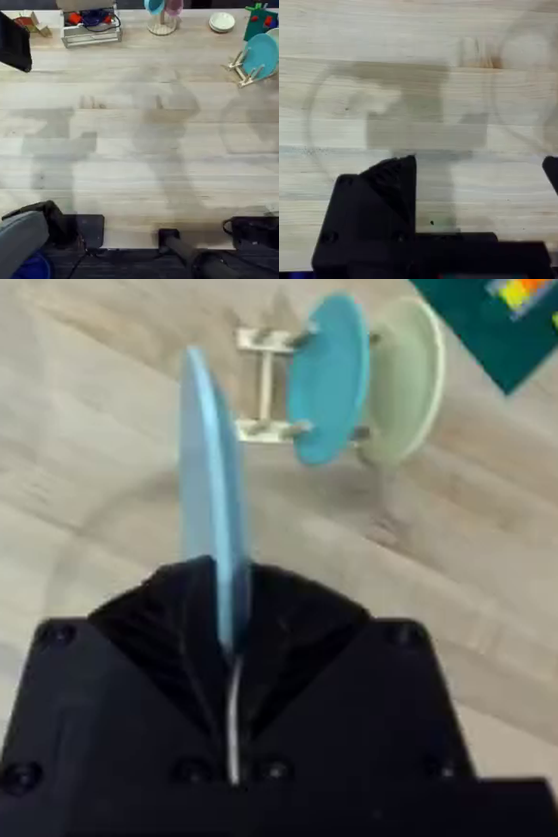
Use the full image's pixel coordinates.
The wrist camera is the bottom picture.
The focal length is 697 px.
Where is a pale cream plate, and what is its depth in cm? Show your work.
Position in the image: (408, 379)
Edges: (397, 465), (413, 299)
Apparent span = sqrt((413 - 397)^2 + (465 - 299)^2) = 167 px
True span ≈ 10.9 cm
Distance = focal length * true span / apparent span = 697 * 10.9 / 167 = 45.5 cm
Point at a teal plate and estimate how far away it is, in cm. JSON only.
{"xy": [332, 373], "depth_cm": 45.9}
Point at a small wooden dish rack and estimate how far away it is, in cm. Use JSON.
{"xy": [271, 379], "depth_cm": 52.3}
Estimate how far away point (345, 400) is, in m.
0.439
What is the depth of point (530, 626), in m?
0.581
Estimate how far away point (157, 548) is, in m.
0.526
